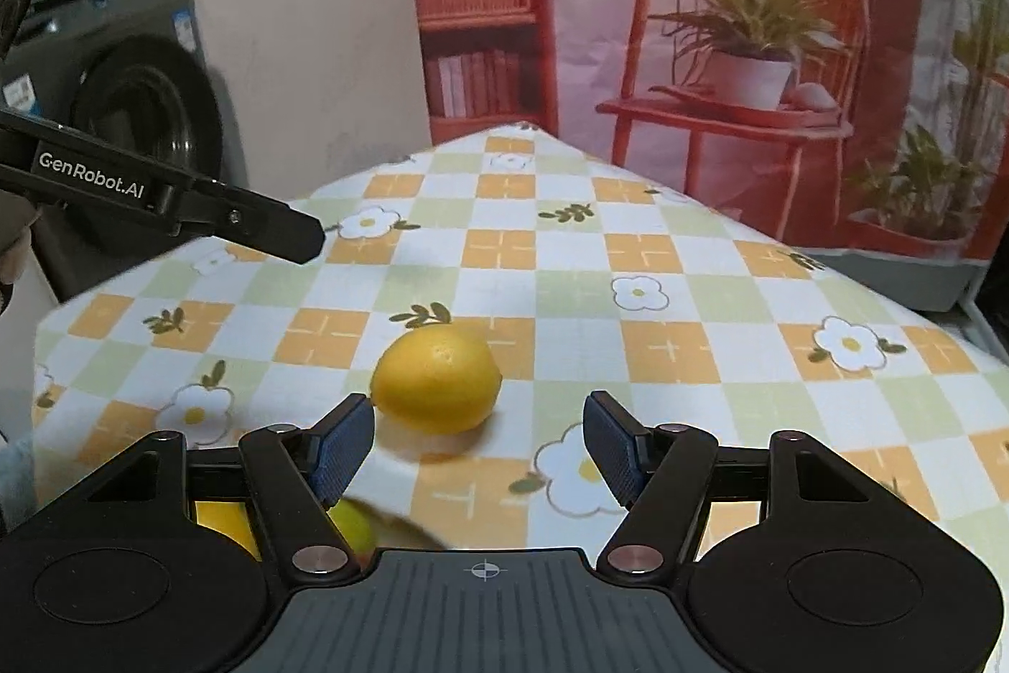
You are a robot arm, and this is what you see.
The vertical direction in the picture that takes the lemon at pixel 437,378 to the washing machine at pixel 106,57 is up.
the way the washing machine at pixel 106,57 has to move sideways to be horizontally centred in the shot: right.
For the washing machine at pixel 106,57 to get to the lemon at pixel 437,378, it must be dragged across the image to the right.
